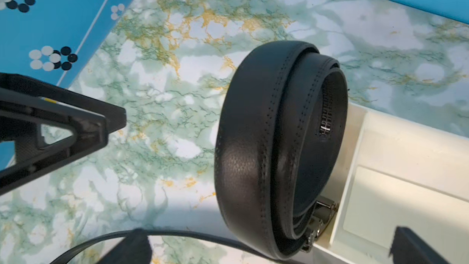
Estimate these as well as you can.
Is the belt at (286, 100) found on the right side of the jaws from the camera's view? yes
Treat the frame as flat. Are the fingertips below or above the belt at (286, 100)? below
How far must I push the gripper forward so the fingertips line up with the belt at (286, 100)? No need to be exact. 6 cm
